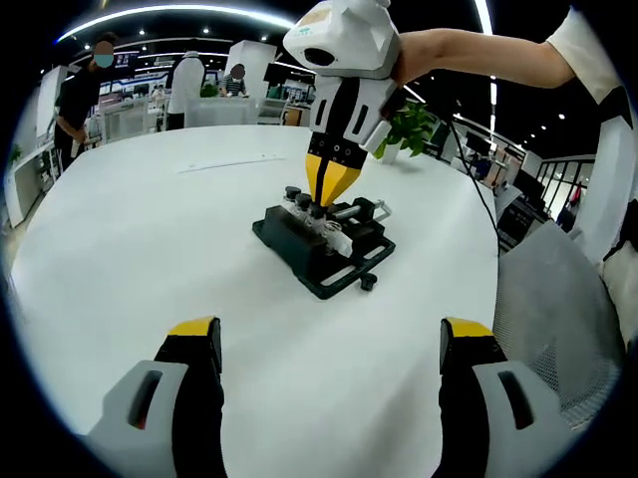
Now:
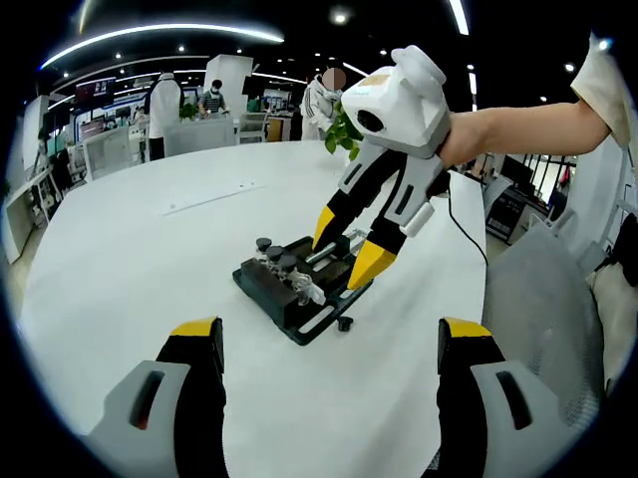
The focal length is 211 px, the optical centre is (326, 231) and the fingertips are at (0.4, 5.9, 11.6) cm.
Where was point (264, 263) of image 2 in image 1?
[291, 210]
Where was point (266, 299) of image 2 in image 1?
[289, 246]
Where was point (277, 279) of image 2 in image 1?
[304, 224]
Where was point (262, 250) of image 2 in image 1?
[291, 197]
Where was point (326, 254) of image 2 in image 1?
[350, 215]
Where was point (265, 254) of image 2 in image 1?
[294, 200]
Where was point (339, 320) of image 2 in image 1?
[362, 277]
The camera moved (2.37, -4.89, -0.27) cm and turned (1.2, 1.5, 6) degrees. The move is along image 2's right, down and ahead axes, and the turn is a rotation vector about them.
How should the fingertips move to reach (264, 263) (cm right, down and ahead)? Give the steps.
In image 1: (291, 210)
Lens distortion: small
Corrected for the turn = (291, 210) rotated by (-1.2, -1.5, -6) degrees = (284, 218)
Parallax in y = 218 - 263 = -45 px
Pixels from centre = 218 - 231 = -13 px
Depth = (focal length * move down - pixels from centre * move ahead) / parallax = (211 * (-4.89) - (-13) * (-0.27)) / (-45) = (-1031.79 - 3.51) / (-45) = -1035.3 / (-45) = 23.0 cm
Right of the camera ~ -7.0 cm
Down from the camera ~ 3.7 cm
Offset = (right, down, depth) - fingertips = (-7.0, 3.7, 23.0) - (0.4, 5.9, 11.6) = (-7.4, -2.2, 11.4) cm
If I closed now, would that point be between the fingertips? no
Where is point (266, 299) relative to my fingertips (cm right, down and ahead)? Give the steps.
In image 1: (289, 246)
Lens distortion: too large to triangulate
Depth by eye ~ 20.5 cm
Right of the camera ~ -6.2 cm
Down from the camera ~ 7.1 cm
Offset = (right, down, depth) - fingertips = (-6.2, 7.1, 20.5) - (0.4, 5.9, 11.6) = (-6.6, 1.2, 8.9) cm
If I closed now, would that point be between the fingertips? no
